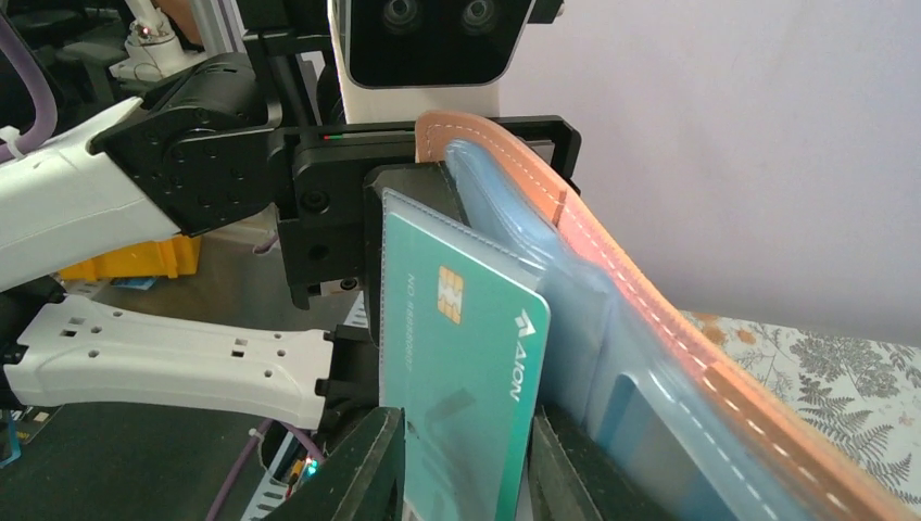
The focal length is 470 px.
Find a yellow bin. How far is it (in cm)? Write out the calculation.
Location: (148, 259)
Endpoints: (65, 278), (198, 252)
Apparent span = √((198 - 65)² + (278 - 252)²) = 136 px
True span ≈ 17.5 cm
Distance from the camera = focal length · true span / apparent span = 470 · 17.5 / 136 = 60.5 cm
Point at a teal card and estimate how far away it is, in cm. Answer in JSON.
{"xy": [465, 314], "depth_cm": 9.0}
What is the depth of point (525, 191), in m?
0.095
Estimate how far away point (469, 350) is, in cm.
9.1
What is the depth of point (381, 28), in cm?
10.1
